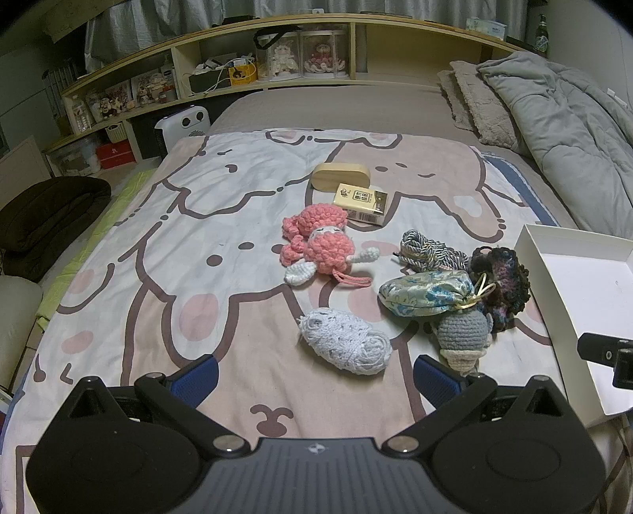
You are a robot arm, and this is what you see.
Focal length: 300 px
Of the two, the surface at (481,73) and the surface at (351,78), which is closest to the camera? the surface at (481,73)
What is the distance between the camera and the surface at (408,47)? roughly 94.0cm
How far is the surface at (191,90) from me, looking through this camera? roughly 98.1cm
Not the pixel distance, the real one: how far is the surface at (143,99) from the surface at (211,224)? roughly 121.4cm
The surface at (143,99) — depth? roughly 100.6cm
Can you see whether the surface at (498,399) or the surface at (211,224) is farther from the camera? the surface at (211,224)
